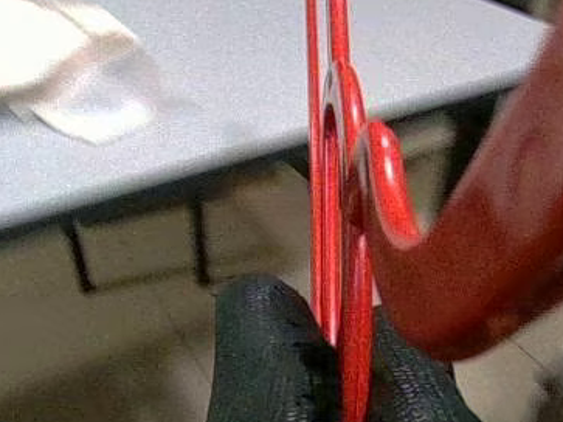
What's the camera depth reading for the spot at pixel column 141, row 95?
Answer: 0.349 meters
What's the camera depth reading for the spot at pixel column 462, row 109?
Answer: 0.388 meters
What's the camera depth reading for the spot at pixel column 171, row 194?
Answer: 0.304 meters
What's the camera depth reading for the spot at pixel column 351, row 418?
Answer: 0.063 meters
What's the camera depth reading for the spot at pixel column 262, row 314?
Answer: 0.076 meters
